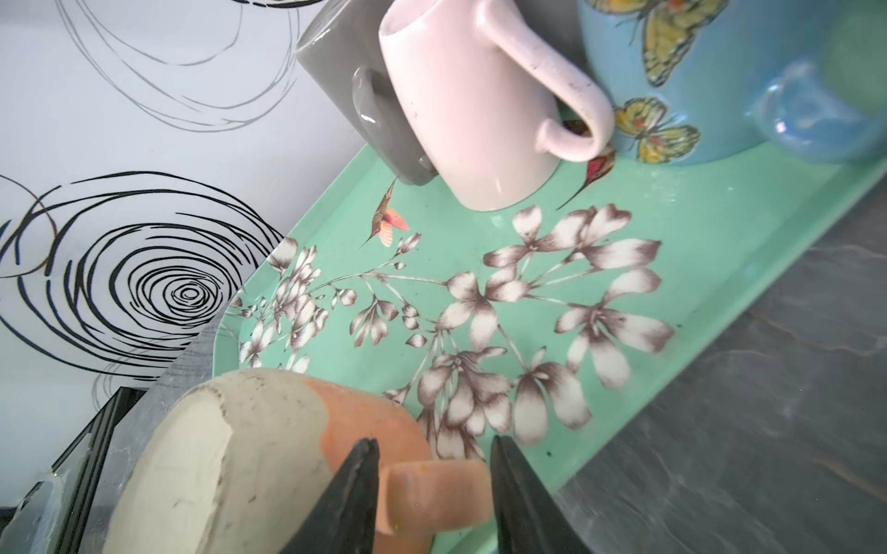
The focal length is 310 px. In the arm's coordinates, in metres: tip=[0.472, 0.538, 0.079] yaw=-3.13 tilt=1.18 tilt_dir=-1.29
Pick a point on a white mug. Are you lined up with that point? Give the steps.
White mug: pixel (472, 68)
Spot straight below the gripper: (451, 457)
Error right in the picture ≈ 0.042 m
Error up in the picture ≈ 0.135 m
Picture right, in the arm's axes = (cos(yaw), sin(yaw)) = (cos(-3.13), sin(-3.13)) = (-1.000, -0.012)
Picture up, in the arm's axes = (-sin(yaw), cos(yaw)) = (0.012, -1.000)
Move = error right * picture right + error up * picture up = 0.042 * (-1.000, -0.012) + 0.135 * (0.012, -1.000) = (-0.040, -0.136) m
Target = tip + move = (0.472, 0.538) + (-0.040, -0.136) = (0.432, 0.402) m
Length of the move = sqrt((-0.040)^2 + (-0.136)^2) = 0.142 m
Lined up (within 0.02 m)? 0.142 >= 0.02, so no
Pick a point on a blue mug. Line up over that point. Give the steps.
Blue mug: pixel (707, 70)
Spot straight below the gripper: (451, 457)
Error right in the picture ≈ 0.114 m
Error up in the picture ≈ 0.104 m
Picture right, in the arm's axes = (cos(yaw), sin(yaw)) = (cos(-3.13), sin(-3.13)) = (-1.000, -0.012)
Picture up, in the arm's axes = (-sin(yaw), cos(yaw)) = (0.012, -1.000)
Move = error right * picture right + error up * picture up = 0.114 * (-1.000, -0.012) + 0.104 * (0.012, -1.000) = (-0.113, -0.105) m
Target = tip + move = (0.472, 0.538) + (-0.113, -0.105) = (0.359, 0.433) m
Length of the move = sqrt((-0.113)^2 + (-0.105)^2) = 0.154 m
Lined up to begin with (within 0.02 m)? 0.154 >= 0.02, so no
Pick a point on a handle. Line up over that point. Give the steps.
Handle: pixel (500, 21)
Spot straight below the gripper: (451, 457)
Error right in the picture ≈ 0.058 m
Error up in the picture ≈ 0.139 m
Picture right, in the arm's axes = (cos(yaw), sin(yaw)) = (cos(-3.13), sin(-3.13)) = (-1.000, -0.012)
Picture up, in the arm's axes = (-sin(yaw), cos(yaw)) = (0.012, -1.000)
Move = error right * picture right + error up * picture up = 0.058 * (-1.000, -0.012) + 0.139 * (0.012, -1.000) = (-0.056, -0.140) m
Target = tip + move = (0.472, 0.538) + (-0.056, -0.140) = (0.416, 0.398) m
Length of the move = sqrt((-0.056)^2 + (-0.140)^2) = 0.151 m
Lined up to begin with (within 0.02 m)? 0.151 >= 0.02, so no
